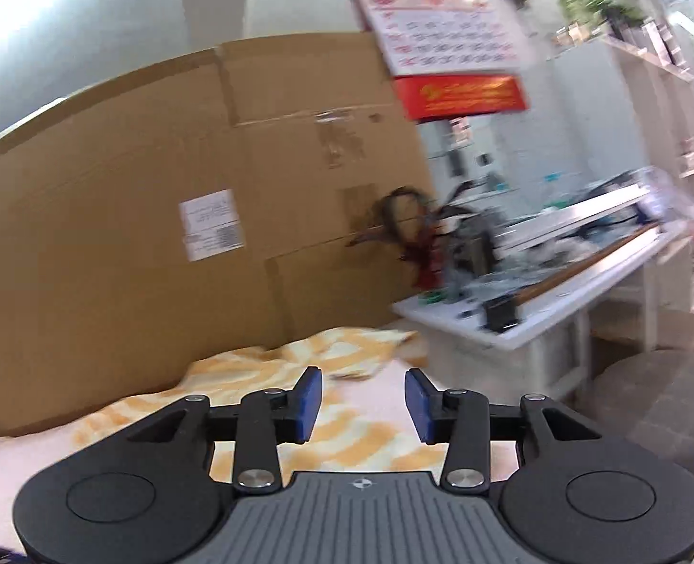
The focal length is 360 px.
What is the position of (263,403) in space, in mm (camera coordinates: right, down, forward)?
(-22, 32, 89)

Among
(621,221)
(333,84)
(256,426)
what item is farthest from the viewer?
(333,84)

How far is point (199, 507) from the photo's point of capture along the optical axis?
0.048m

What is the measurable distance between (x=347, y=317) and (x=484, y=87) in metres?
0.490

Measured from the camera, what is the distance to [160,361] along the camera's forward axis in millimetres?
479

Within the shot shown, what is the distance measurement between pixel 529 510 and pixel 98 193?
56.6 centimetres

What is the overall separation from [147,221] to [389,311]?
389mm

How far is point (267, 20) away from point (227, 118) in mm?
196

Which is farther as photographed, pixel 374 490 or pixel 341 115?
pixel 341 115

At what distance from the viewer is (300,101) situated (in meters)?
0.480

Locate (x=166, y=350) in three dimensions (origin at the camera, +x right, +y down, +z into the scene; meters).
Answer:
(-0.268, 0.098, 0.479)

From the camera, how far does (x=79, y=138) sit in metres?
0.400

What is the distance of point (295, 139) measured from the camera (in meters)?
0.484

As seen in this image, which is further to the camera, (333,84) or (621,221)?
(333,84)

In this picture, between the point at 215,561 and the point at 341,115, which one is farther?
the point at 341,115

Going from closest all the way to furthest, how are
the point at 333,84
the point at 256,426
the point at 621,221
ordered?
the point at 256,426 < the point at 621,221 < the point at 333,84

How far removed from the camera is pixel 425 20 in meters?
0.527

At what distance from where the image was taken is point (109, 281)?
0.440 metres

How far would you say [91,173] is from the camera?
1.352 ft

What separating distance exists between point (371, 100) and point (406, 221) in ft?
0.662

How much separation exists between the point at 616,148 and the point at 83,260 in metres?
1.091

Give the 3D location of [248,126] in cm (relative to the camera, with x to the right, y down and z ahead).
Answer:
(-14.0, -22.0, 46.4)

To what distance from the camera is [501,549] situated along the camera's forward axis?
0.039 m
